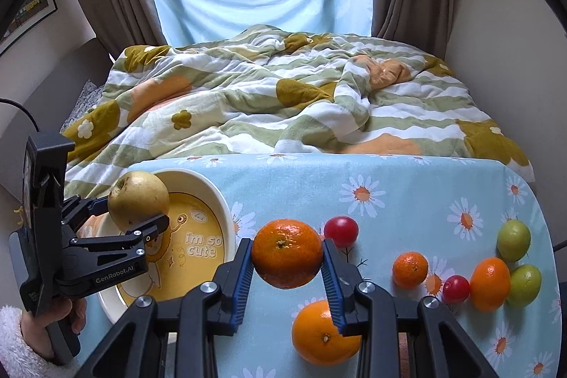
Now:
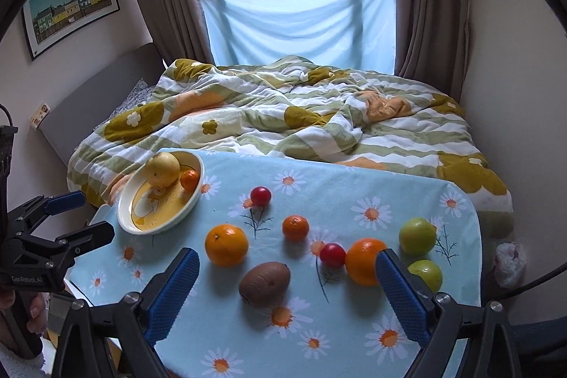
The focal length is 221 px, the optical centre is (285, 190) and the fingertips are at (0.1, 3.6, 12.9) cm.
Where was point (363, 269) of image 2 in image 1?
[496, 298]
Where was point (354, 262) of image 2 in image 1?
[484, 293]
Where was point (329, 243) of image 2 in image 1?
[449, 275]
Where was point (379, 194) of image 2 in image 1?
[463, 193]
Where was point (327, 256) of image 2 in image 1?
[454, 294]
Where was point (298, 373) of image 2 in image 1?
out of view
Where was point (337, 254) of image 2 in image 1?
[464, 289]
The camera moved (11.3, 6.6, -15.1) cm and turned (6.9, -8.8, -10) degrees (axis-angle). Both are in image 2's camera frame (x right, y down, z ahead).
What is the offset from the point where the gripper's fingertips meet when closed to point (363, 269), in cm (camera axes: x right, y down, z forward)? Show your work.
Same point in image 1: (496, 298)
Lens distortion: too large to triangulate
Estimated depth ≈ 22.4 cm
Right of the camera ≈ 8.7 cm
Down from the camera ≈ 8.8 cm
Offset = (right, down, depth) - fingertips = (8.7, 8.8, 22.4) - (0.1, 3.6, 12.9) = (8.6, 5.2, 9.5) cm
Would closing now pinch that exact spot? no
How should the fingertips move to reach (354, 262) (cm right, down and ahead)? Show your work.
Same point in image 1: (484, 293)
Lens distortion: too large to triangulate
Estimated depth ≈ 23.2 cm
Right of the camera ≈ 7.8 cm
Down from the camera ≈ 8.1 cm
Offset = (right, down, depth) - fingertips = (7.8, 8.1, 23.2) - (0.1, 3.6, 12.9) = (7.7, 4.5, 10.3) cm
Would closing now pinch that exact spot? no
